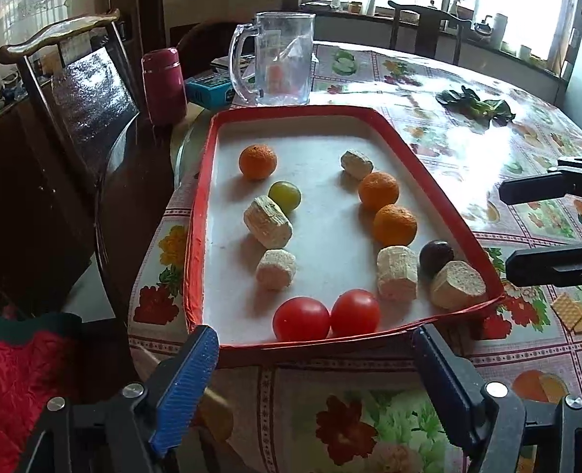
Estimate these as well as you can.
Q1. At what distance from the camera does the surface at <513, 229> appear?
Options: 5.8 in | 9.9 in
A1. 9.9 in

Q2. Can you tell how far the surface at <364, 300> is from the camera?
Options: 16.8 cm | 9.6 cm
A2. 16.8 cm

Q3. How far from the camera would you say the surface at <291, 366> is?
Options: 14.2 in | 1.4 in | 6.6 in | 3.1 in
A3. 6.6 in

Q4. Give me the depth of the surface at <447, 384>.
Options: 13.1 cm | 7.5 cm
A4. 7.5 cm

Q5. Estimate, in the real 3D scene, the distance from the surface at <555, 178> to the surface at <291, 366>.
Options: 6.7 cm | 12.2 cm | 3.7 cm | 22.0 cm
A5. 22.0 cm

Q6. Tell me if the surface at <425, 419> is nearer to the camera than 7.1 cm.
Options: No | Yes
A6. No

